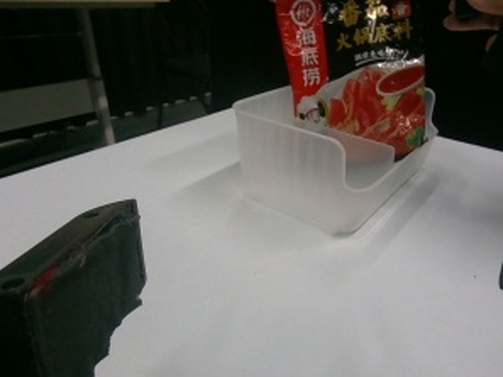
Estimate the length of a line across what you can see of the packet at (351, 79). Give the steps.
Actual span ≈ 13.9 cm
Opposite edges: (290, 81), (422, 78)
Span in the image = √((422 − 290)² + (81 − 78)²) = 132 px
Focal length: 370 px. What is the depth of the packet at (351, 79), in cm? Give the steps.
Depth = focal length × actual span ÷ span in the image = 370 × 13.9 ÷ 132 = 39.0 cm
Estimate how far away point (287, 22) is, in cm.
37.2
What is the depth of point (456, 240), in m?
0.335
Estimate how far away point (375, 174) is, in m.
0.367
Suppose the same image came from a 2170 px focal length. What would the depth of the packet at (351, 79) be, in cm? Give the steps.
Depth = focal length × actual span ÷ span in the image = 2170 × 13.9 ÷ 132 = 228.5 cm
